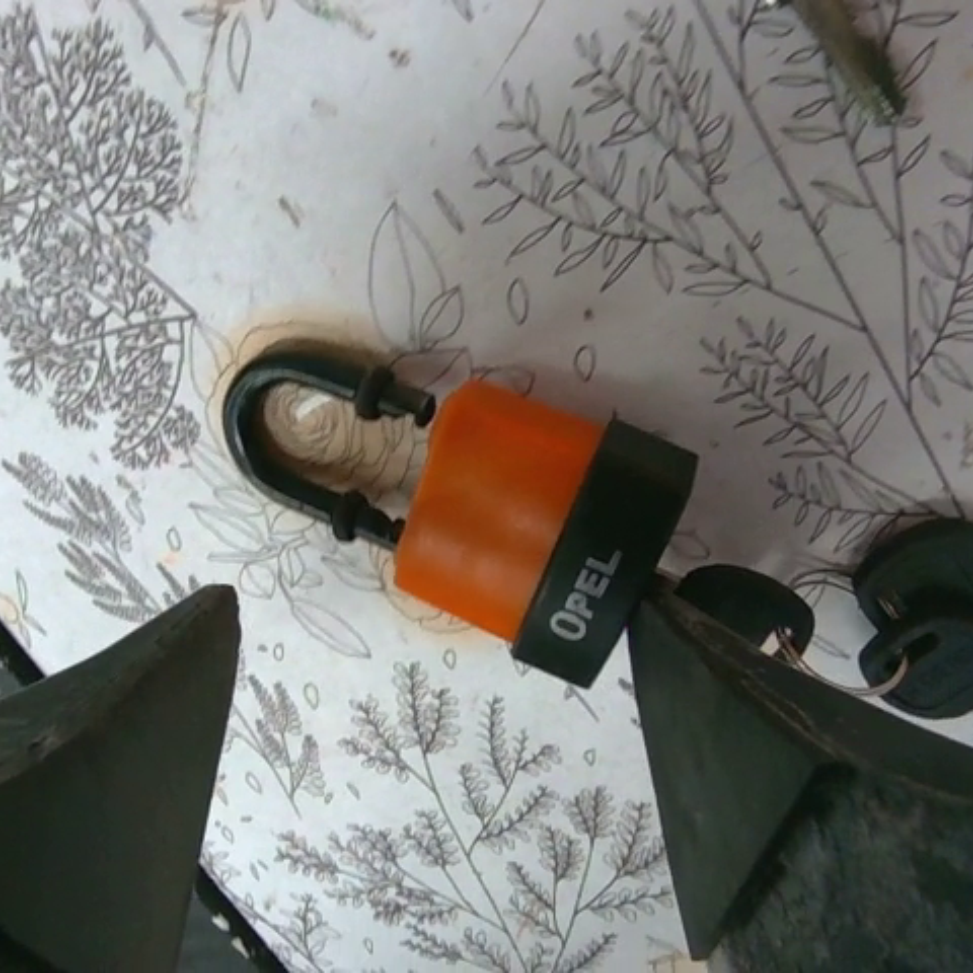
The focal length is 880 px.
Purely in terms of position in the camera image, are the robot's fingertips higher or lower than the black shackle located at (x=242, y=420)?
Lower.
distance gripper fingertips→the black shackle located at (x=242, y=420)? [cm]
5.4 centimetres.
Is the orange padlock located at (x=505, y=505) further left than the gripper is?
No.
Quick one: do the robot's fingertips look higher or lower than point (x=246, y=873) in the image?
Higher.
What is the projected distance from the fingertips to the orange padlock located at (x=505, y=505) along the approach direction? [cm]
0.8 centimetres.
